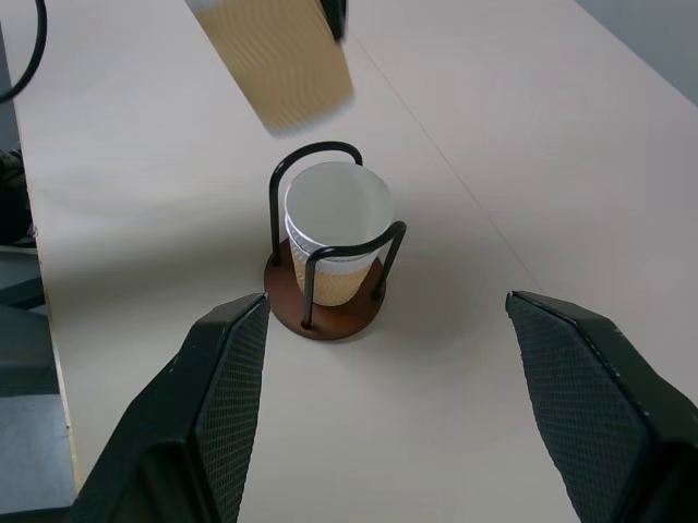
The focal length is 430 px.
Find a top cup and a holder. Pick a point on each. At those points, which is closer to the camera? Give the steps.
Top cup: at (340, 204), depth ≈ 28.1 cm
Holder: at (321, 321), depth ≈ 35.6 cm
Depths: 28.1 < 35.6
Closer: top cup
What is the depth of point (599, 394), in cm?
6.8
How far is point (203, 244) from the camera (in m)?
0.39
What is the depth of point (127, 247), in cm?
37.9
